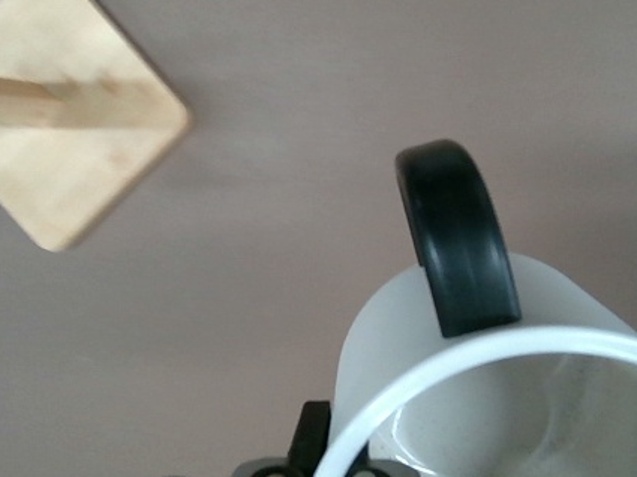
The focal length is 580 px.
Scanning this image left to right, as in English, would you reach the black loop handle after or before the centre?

after

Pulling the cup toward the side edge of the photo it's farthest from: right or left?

left

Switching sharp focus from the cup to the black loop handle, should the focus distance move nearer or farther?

nearer

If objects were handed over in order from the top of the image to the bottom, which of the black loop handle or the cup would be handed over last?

the cup

